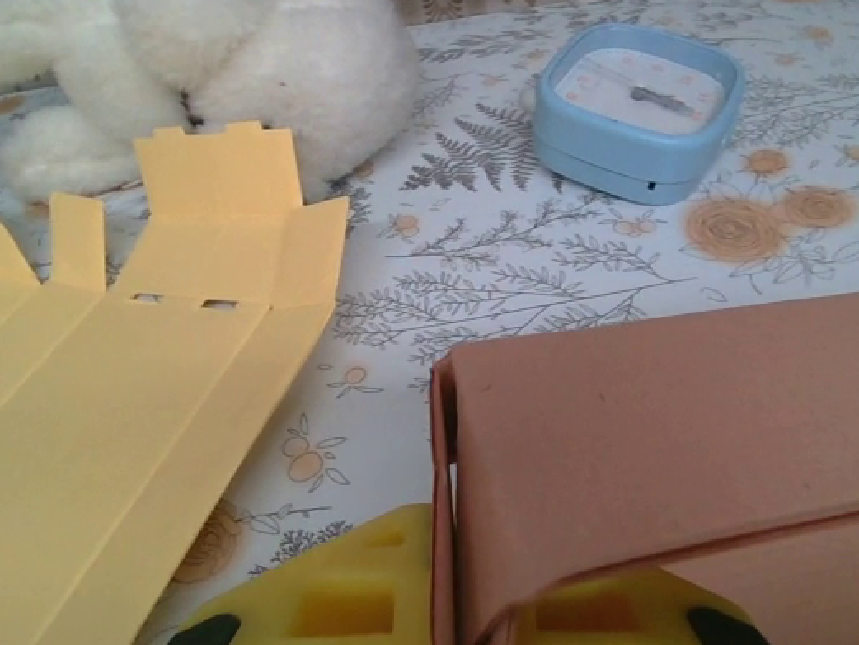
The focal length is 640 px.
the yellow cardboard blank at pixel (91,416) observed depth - 24.9 cm
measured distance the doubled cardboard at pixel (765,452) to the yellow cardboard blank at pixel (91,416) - 24.9 cm
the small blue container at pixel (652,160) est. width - 9.0 cm
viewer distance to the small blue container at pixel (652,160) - 28.6 cm
